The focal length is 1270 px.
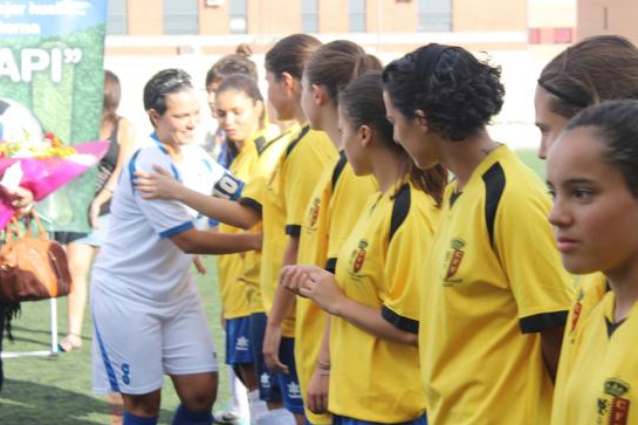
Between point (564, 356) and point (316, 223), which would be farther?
point (316, 223)

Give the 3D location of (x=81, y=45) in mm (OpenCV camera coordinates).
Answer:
(-1345, -947, 7187)

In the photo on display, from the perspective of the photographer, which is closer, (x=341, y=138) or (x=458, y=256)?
(x=458, y=256)

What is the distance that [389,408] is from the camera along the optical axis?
11.6 ft

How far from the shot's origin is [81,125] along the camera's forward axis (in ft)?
23.4

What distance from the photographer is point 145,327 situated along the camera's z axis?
5.16 m

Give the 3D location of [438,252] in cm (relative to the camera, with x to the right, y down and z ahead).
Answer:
(28, 9, 294)

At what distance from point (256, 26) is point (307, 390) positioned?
57282 mm

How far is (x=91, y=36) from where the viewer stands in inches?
283

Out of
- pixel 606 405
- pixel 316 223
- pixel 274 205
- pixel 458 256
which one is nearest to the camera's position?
pixel 606 405

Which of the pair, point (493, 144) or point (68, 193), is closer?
point (493, 144)

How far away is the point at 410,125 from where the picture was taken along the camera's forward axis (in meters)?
3.05

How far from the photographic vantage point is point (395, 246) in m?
3.43

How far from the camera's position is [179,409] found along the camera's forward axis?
536 centimetres

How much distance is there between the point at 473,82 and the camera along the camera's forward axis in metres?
2.97

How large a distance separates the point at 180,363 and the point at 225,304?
2.77 feet

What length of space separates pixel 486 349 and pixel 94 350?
290 centimetres

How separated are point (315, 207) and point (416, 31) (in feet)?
191

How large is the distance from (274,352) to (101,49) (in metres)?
3.28

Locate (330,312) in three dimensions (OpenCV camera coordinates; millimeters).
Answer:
(33, 280, 3580)

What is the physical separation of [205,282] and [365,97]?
8.62 m

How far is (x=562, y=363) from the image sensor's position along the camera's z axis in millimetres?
2369

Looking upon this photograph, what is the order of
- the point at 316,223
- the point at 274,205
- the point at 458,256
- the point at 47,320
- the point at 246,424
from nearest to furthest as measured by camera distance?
the point at 458,256
the point at 316,223
the point at 274,205
the point at 246,424
the point at 47,320
